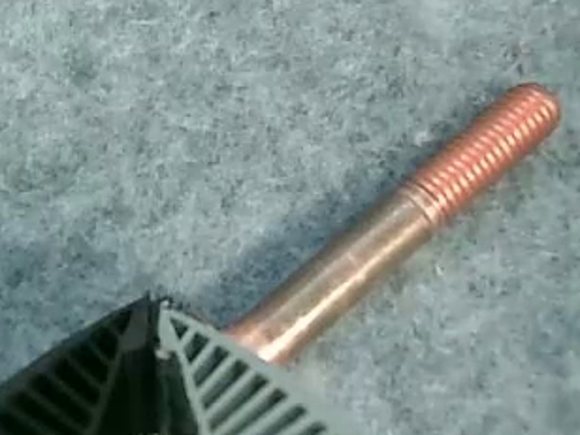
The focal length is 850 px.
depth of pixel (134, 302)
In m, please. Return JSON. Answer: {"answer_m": 0.135}
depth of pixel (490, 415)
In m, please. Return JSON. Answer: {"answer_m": 0.139}
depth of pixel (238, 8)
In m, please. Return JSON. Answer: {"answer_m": 0.141}
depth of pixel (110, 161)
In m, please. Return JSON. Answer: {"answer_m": 0.136}
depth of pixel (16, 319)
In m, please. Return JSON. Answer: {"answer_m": 0.133}
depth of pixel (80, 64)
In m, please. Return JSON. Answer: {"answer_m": 0.137}
